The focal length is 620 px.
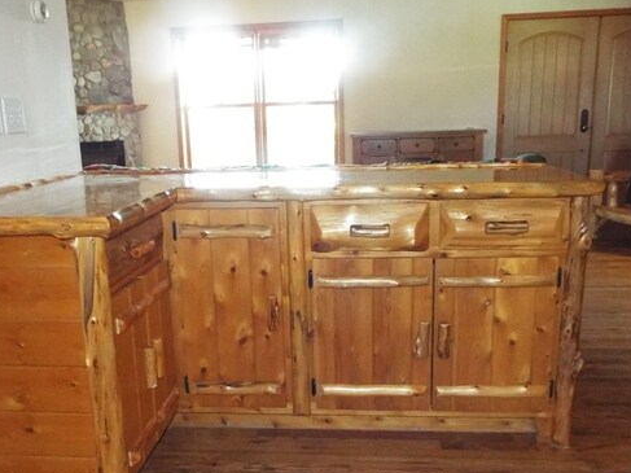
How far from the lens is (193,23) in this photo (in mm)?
6235

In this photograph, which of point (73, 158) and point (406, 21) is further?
point (406, 21)

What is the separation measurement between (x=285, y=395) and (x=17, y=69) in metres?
1.41

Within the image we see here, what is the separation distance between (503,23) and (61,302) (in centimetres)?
563

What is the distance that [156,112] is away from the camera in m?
6.43

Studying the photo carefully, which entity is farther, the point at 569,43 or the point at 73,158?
the point at 569,43

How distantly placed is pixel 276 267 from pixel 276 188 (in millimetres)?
262

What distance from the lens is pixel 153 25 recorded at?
20.5 ft

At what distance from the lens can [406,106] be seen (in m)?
6.29

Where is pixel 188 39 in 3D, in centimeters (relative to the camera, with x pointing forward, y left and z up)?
(630, 129, 199)

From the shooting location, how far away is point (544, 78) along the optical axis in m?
6.14

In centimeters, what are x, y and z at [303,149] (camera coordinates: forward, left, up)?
(653, 12, 90)

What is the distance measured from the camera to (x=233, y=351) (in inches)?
81.9

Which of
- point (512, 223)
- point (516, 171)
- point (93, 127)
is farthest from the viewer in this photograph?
point (93, 127)

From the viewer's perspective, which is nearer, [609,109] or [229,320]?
[229,320]

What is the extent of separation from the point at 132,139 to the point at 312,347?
4.86 meters

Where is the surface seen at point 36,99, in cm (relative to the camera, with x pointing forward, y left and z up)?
(216, 98, 48)

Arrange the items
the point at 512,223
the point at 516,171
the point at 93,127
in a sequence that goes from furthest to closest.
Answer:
the point at 93,127 → the point at 516,171 → the point at 512,223

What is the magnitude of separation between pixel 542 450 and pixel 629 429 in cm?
36

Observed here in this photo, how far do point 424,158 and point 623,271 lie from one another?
206cm

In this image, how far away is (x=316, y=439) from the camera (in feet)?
7.02

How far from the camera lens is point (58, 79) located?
2328mm

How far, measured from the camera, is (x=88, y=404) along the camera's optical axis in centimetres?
149
